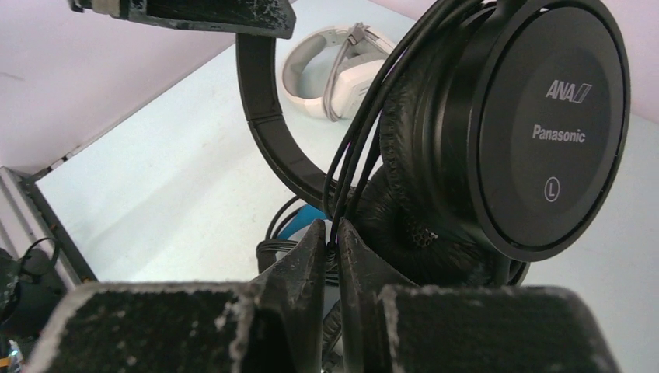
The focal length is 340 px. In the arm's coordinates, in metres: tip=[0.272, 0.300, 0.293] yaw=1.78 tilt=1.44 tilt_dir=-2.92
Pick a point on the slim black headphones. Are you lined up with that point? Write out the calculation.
Slim black headphones: pixel (497, 97)
Going straight down, the gripper lands at: (362, 330)
Error right in the picture ~ 0.061 m
Error up in the picture ~ 0.017 m
Picture right, in the arm's axes = (cos(yaw), sin(yaw)) = (cos(1.78), sin(1.78)) = (-0.208, 0.978)
Picture up, in the arm's axes = (-sin(yaw), cos(yaw)) = (-0.978, -0.208)
Move = error right * picture right + error up * picture up = 0.061 * (-0.208, 0.978) + 0.017 * (-0.978, -0.208) = (-0.029, 0.056) m
New position = tip + move = (0.272, 0.300) + (-0.029, 0.056) = (0.243, 0.356) m
Length of the move = sqrt((-0.029)**2 + 0.056**2) = 0.063 m
Lined up (within 0.02 m)? 0.063 >= 0.02, so no
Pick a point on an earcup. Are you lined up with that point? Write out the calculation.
Earcup: pixel (440, 262)
Going straight down, the gripper lands at: (362, 330)
Error right in the picture ~ 0.044 m
Error up in the picture ~ -0.019 m, ignoring height (the point only appears above the landing spot because of the viewpoint)
Picture right, in the arm's axes = (cos(yaw), sin(yaw)) = (cos(1.78), sin(1.78)) = (-0.208, 0.978)
Picture up, in the arm's axes = (-sin(yaw), cos(yaw)) = (-0.978, -0.208)
Move = error right * picture right + error up * picture up = 0.044 * (-0.208, 0.978) + (-0.019) * (-0.978, -0.208) = (0.009, 0.047) m
New position = tip + move = (0.272, 0.300) + (0.009, 0.047) = (0.281, 0.347) m
Length of the move = sqrt(0.009**2 + 0.047**2) = 0.048 m
Lined up (within 0.02 m)? 0.048 >= 0.02, so no
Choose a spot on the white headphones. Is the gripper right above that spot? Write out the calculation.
White headphones: pixel (367, 47)
Going straight down, the gripper lands at: (362, 330)
Error right in the picture ~ 0.033 m
Error up in the picture ~ 0.377 m
Picture right, in the arm's axes = (cos(yaw), sin(yaw)) = (cos(1.78), sin(1.78)) = (-0.208, 0.978)
Picture up, in the arm's axes = (-sin(yaw), cos(yaw)) = (-0.978, -0.208)
Move = error right * picture right + error up * picture up = 0.033 * (-0.208, 0.978) + 0.377 * (-0.978, -0.208) = (-0.376, -0.046) m
New position = tip + move = (0.272, 0.300) + (-0.376, -0.046) = (-0.104, 0.254) m
Length of the move = sqrt((-0.376)**2 + (-0.046)**2) = 0.379 m
Lined up (within 0.02 m)? 0.379 >= 0.02, so no
